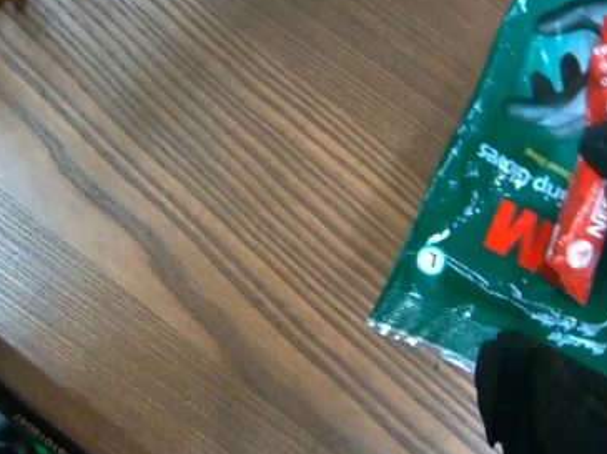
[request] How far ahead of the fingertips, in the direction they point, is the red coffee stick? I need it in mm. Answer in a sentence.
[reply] To be level with the red coffee stick, the gripper must still advance 166 mm.
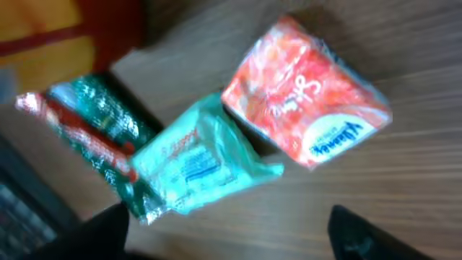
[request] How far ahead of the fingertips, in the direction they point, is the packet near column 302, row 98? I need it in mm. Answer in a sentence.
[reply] To be level with the packet near column 302, row 98, the gripper must still advance 45 mm.
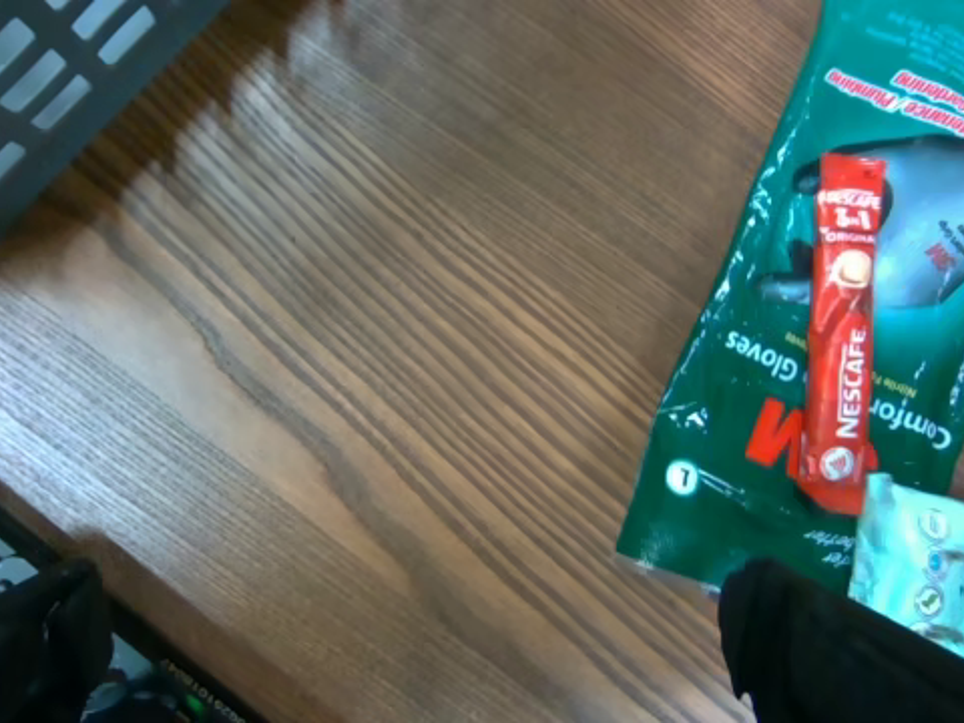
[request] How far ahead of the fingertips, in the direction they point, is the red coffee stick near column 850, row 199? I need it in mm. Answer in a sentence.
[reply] To be level with the red coffee stick, the gripper must still advance 215 mm.
